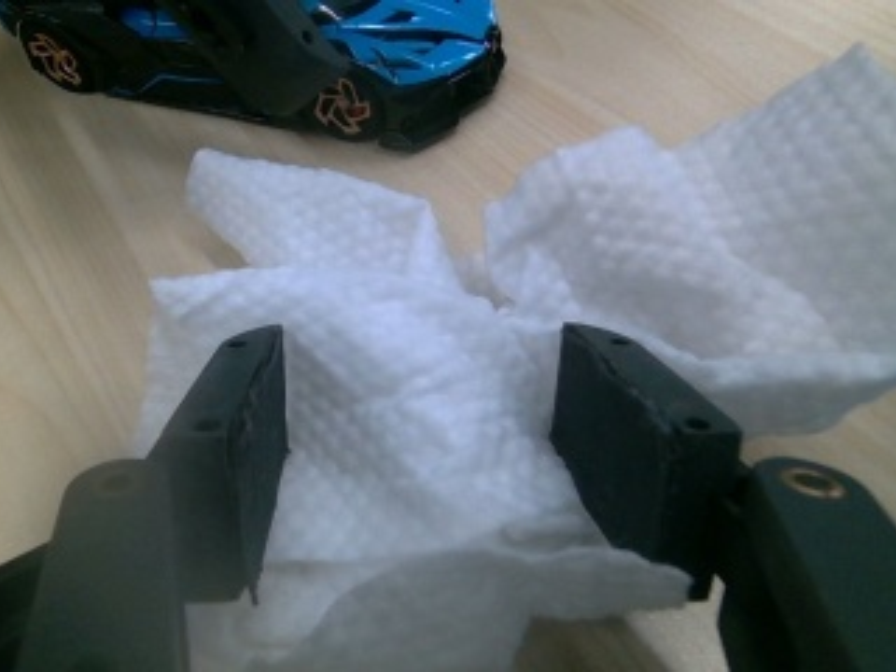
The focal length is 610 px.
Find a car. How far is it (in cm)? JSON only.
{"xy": [351, 68], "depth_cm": 14.3}
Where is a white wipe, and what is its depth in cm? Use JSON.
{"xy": [754, 245], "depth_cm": 9.5}
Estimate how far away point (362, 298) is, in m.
0.10
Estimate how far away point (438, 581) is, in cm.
7.2
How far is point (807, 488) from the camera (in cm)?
6.1
